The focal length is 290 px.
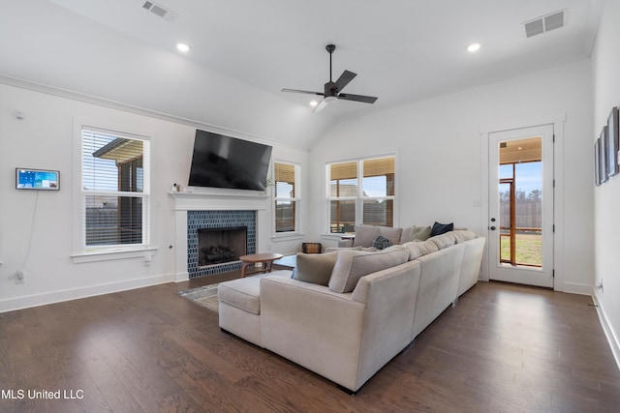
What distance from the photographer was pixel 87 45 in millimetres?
3400

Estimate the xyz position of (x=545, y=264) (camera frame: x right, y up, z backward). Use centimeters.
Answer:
(351, -86, -427)

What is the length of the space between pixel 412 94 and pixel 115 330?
18.1 ft

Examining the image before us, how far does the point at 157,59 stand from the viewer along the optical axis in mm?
3883

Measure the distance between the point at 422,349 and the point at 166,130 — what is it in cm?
475

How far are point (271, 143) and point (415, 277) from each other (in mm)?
4816

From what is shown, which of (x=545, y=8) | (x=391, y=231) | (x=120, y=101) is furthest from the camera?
(x=391, y=231)

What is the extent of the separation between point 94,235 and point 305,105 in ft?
14.0

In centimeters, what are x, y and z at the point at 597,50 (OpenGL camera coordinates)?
(338, 183, -338)

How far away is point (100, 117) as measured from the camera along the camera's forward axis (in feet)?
13.3

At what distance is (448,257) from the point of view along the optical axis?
9.52 feet

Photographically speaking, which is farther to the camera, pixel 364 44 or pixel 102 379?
pixel 364 44

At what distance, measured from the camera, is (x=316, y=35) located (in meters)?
3.46

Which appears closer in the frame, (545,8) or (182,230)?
(545,8)

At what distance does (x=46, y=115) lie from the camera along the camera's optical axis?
11.9 feet

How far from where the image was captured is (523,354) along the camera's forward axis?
93.7 inches

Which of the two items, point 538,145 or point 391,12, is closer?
point 391,12

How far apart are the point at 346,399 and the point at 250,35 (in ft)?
12.5

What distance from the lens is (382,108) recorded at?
19.3ft

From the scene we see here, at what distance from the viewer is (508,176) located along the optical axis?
460 cm

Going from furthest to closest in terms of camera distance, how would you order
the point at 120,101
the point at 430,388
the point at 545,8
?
the point at 120,101, the point at 545,8, the point at 430,388

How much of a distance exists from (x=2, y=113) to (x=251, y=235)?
3.94 meters

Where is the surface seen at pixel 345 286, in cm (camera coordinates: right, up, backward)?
(24, -54, -194)
